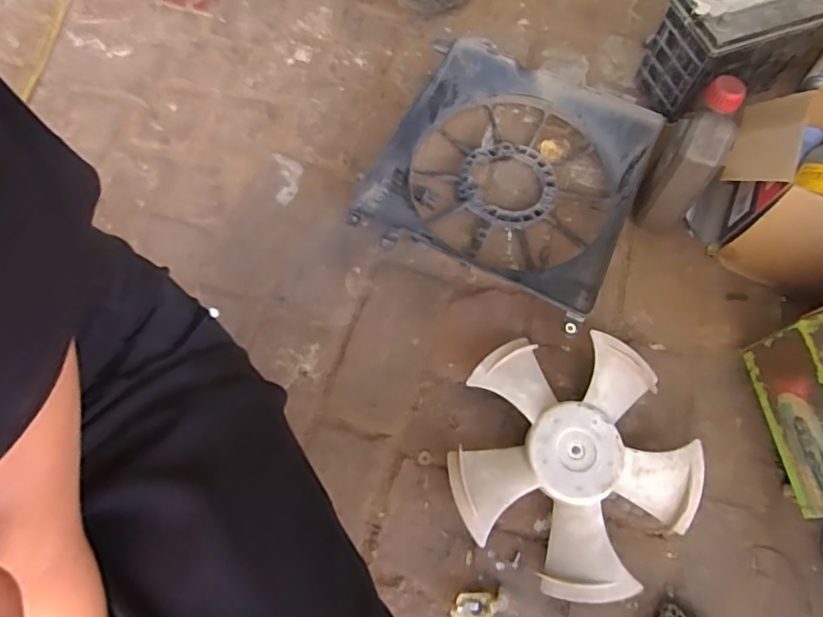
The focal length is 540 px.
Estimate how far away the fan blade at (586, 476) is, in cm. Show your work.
Edge pixels: (593, 329), (593, 604)
Physical span: about 34.7 cm
Span in pixels = 604 - 329 = 275 px
Depth = focal length * physical span / span in pixels = 540 * 34.7 / 275 = 68.1 cm
